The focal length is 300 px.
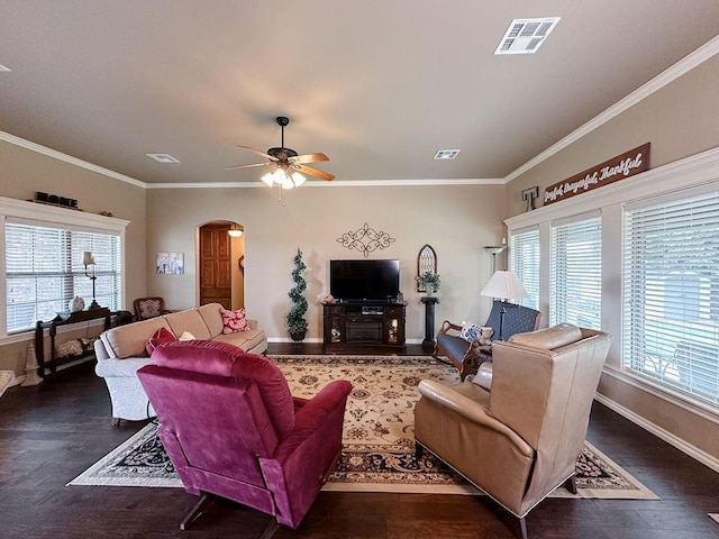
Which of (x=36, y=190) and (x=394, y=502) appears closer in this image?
(x=394, y=502)

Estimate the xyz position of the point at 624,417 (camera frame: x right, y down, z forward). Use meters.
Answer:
(2.60, 1.45, 2.92)

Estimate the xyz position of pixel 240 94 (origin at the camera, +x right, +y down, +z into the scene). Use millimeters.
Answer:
(-1082, -1594, 2713)

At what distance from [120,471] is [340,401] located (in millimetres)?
1744

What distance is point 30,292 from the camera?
3910 mm

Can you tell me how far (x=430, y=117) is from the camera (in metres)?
3.16

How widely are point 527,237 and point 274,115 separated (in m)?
4.14

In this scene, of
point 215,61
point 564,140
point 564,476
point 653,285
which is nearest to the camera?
point 564,476

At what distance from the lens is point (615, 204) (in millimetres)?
3006

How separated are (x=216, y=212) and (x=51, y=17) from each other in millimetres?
3978

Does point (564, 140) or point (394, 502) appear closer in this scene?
point (394, 502)

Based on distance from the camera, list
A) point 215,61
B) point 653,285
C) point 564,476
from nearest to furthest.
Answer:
1. point 564,476
2. point 215,61
3. point 653,285

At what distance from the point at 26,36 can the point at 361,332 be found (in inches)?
187

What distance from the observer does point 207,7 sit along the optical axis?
5.92 ft

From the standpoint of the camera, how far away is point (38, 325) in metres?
3.75

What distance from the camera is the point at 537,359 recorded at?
58.5 inches

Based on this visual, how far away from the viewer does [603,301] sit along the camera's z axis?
124 inches

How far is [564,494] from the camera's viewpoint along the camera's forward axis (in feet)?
6.46

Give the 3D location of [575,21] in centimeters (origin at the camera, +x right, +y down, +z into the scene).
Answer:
(140, -160, 192)

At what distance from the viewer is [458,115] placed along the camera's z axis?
3125 mm

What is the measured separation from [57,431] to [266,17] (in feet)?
12.5

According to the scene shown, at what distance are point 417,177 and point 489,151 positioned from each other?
4.81 feet
